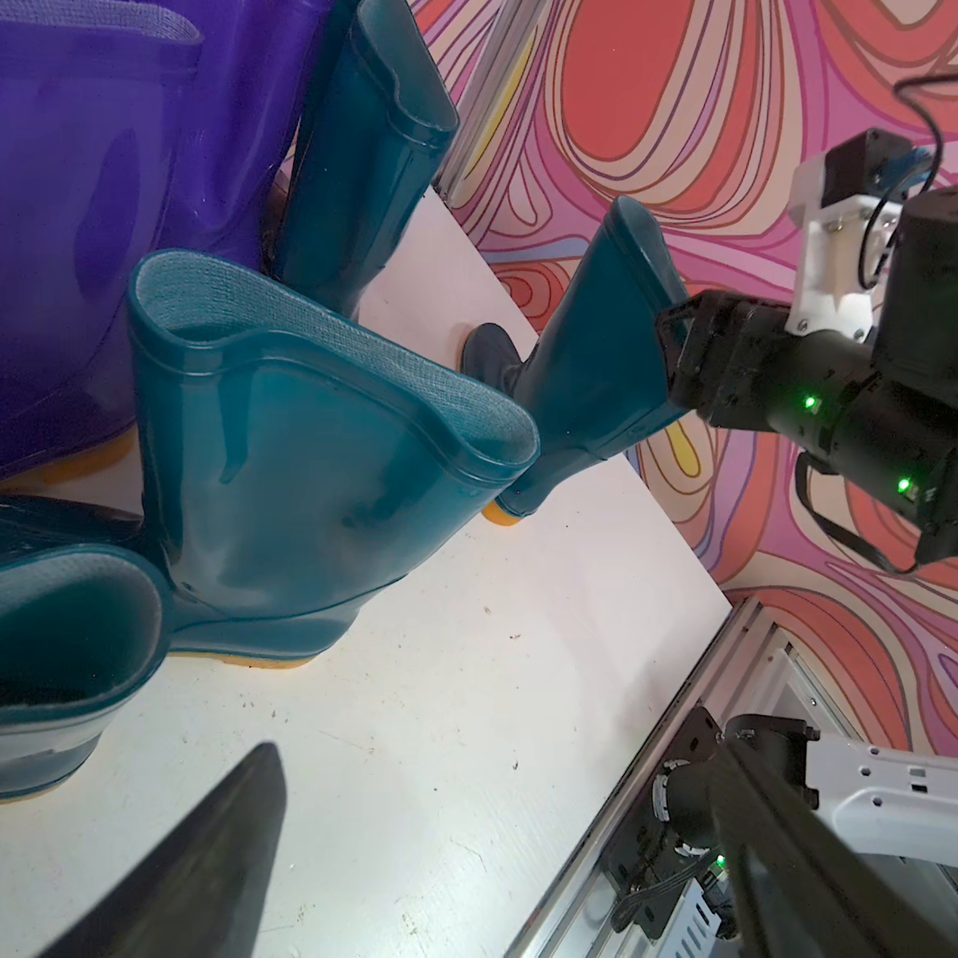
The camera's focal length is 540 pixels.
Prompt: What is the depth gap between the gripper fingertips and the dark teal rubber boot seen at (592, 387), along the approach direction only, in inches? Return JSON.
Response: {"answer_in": 13.8}

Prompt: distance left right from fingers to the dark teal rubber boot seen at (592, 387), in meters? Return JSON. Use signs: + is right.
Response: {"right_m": 0.078}

